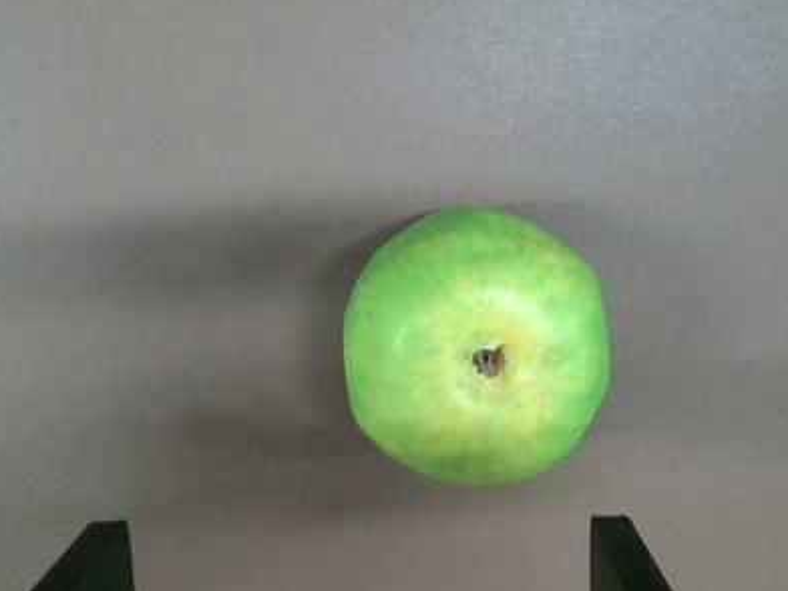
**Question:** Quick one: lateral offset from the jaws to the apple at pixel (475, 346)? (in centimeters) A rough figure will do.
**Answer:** right 3 centimeters

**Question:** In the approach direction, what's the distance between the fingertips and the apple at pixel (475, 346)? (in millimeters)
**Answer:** 39 millimeters

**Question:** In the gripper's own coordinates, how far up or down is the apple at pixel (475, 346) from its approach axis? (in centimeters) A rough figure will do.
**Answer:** up 3 centimeters

